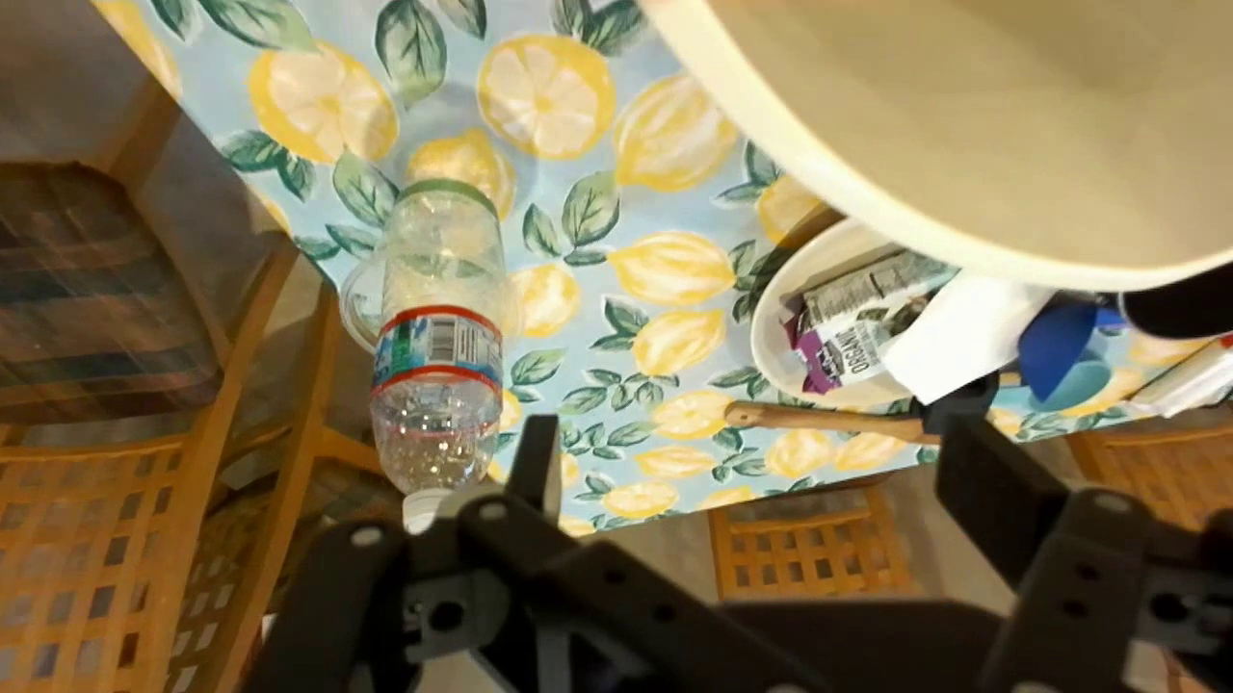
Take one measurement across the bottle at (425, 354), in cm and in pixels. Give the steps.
Real size ≈ 6.1 cm
Opposite edges: (376, 351), (501, 361)
Size in pixels = √((501 − 376)² + (361 − 351)²) = 125 px
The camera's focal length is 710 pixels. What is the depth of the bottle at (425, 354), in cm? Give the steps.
Depth = focal length × real size / size in pixels = 710 × 6.1 / 125 = 34.6 cm
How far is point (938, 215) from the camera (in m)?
0.23
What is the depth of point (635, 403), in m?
0.63
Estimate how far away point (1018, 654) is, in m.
0.07
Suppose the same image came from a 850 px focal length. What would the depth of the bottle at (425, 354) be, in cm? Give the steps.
Depth = focal length × real size / size in pixels = 850 × 6.1 / 125 = 41.5 cm
